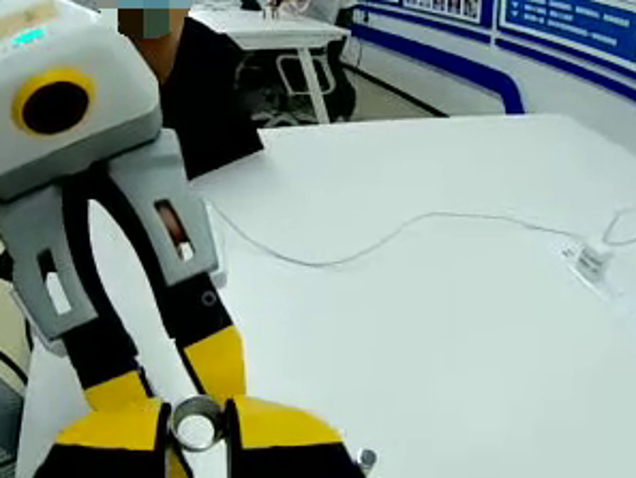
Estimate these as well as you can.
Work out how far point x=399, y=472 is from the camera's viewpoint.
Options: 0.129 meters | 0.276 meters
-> 0.276 meters
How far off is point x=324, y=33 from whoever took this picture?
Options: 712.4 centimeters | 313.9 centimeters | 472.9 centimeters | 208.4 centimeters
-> 208.4 centimeters
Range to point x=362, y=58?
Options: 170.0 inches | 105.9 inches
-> 170.0 inches
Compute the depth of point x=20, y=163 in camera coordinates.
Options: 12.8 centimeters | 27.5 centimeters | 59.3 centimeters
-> 12.8 centimeters
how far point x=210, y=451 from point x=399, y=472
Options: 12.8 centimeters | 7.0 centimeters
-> 12.8 centimeters
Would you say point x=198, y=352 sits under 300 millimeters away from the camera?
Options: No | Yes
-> Yes
